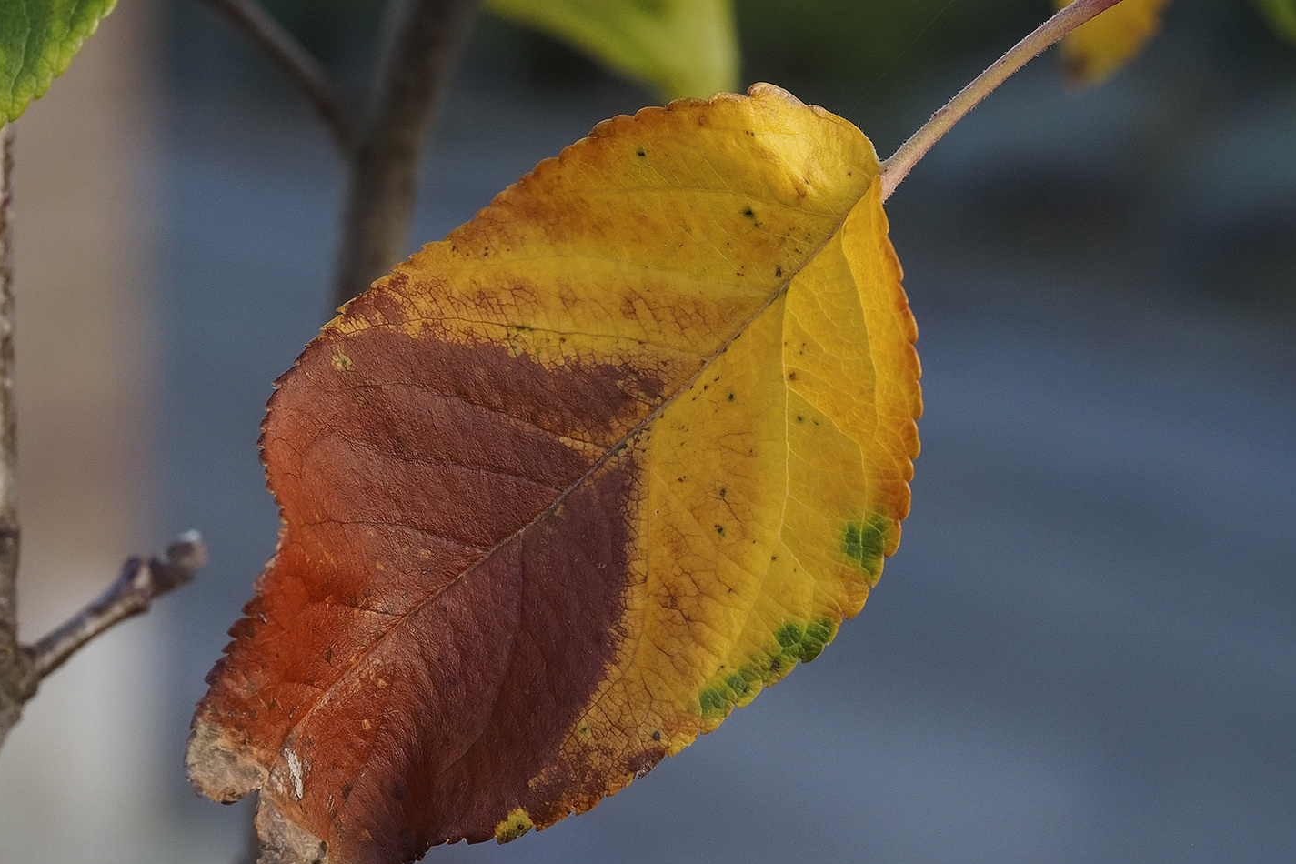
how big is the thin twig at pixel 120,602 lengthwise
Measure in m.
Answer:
0.024 m end to end.
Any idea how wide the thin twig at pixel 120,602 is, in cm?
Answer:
Best guess: 0.4 cm.
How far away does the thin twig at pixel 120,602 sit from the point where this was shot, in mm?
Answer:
Estimated at 234 mm.
